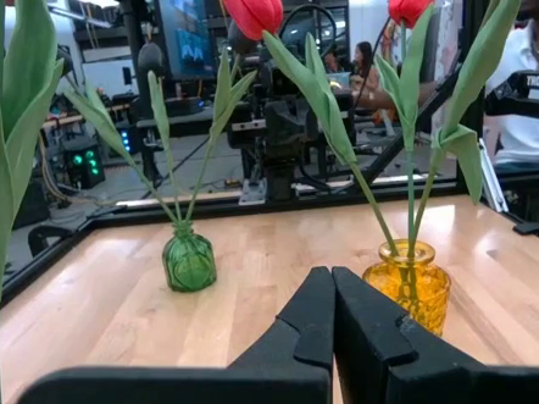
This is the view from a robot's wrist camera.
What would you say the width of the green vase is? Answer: 2.4 in.
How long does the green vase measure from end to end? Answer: 3.4 in.
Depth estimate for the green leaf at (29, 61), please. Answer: 5.2 in.
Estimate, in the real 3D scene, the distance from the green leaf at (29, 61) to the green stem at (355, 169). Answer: 8.9 in.
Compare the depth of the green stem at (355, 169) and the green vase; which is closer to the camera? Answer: The green stem.
